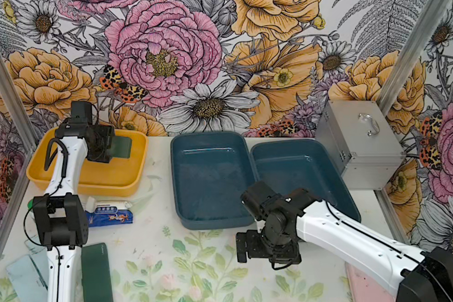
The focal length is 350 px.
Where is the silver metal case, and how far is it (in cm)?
(356, 134), 104.7 cm
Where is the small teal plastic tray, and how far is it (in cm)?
(196, 156), 117.6 cm
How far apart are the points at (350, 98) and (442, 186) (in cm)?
39.4
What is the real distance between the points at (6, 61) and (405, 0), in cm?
112.1
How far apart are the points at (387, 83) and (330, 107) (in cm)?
17.9
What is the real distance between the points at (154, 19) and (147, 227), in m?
0.581
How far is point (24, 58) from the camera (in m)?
1.029
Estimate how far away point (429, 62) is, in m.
0.951
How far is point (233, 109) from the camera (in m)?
1.182
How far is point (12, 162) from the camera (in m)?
1.144
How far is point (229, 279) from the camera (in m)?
0.913
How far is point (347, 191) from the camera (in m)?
1.011
